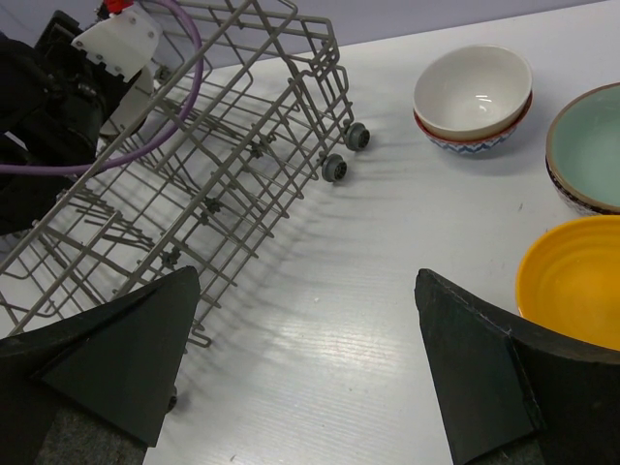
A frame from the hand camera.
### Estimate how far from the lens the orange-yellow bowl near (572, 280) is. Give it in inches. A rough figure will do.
Approximately 12 in.

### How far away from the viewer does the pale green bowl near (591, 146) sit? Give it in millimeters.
Approximately 338 mm.

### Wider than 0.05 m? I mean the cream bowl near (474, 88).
Yes

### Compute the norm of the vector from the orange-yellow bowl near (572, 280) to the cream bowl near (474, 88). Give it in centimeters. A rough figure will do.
Estimated: 24 cm.

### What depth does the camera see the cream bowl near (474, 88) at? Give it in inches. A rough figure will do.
It's 17 in away.

